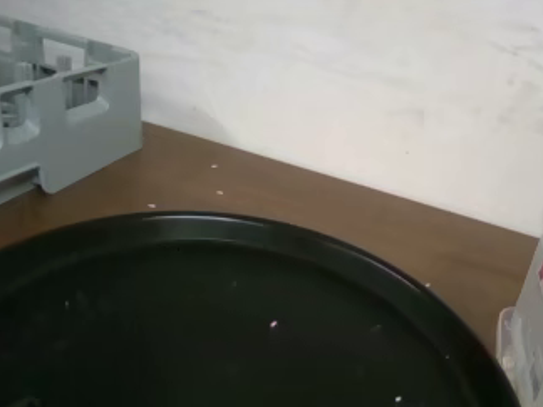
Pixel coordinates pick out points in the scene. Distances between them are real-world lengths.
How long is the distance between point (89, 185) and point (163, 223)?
0.12 metres

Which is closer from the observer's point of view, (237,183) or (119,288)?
(119,288)

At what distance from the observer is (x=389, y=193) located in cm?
62.9

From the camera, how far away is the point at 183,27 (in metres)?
0.65

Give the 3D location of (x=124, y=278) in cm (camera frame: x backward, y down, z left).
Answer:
(-40.7, 5.6, 10.7)

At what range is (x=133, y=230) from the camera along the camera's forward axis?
0.45 meters

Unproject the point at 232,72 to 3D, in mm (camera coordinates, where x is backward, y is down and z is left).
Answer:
(-650, -152, 45)

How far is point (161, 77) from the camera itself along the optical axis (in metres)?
0.69

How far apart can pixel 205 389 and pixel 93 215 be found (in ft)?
0.74

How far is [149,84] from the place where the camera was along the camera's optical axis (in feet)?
2.28

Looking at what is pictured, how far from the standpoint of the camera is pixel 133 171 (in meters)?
0.58

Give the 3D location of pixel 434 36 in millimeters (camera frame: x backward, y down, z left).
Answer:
(-553, -171, -168)

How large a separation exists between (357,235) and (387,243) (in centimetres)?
3.0

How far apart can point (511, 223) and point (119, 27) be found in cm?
51.7

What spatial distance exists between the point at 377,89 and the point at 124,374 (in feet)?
1.33

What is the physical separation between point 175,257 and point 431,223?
11.12 inches

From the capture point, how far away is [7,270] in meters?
0.38

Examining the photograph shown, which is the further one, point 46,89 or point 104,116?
point 104,116

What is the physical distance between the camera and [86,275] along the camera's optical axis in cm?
40.5

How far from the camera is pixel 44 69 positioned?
2.119 feet

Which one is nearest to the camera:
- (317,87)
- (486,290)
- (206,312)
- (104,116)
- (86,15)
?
(206,312)

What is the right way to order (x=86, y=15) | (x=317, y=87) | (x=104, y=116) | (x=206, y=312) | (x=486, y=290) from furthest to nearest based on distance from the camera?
(x=86, y=15) → (x=317, y=87) → (x=104, y=116) → (x=486, y=290) → (x=206, y=312)

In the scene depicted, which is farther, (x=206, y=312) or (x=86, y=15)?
(x=86, y=15)
